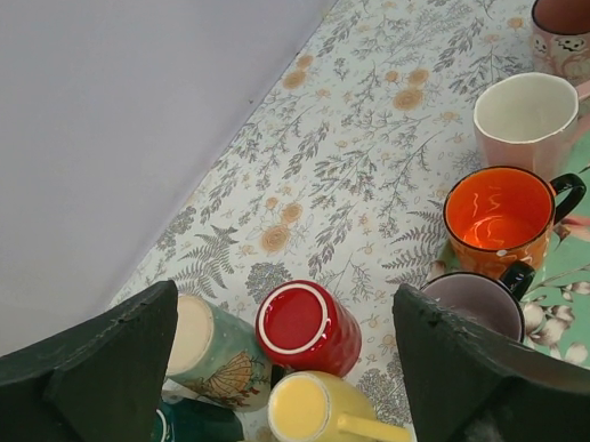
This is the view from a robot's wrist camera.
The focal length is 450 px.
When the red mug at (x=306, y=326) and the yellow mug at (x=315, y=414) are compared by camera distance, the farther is the red mug.
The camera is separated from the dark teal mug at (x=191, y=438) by fifteen inches.
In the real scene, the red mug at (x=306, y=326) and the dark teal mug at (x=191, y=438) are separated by six inches, point to point.
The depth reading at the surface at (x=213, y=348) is fifteen inches.
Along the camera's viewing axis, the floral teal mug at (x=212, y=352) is fifteen inches out.
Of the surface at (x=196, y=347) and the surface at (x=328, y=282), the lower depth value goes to the surface at (x=196, y=347).
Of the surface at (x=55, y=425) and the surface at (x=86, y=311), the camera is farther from the surface at (x=86, y=311).
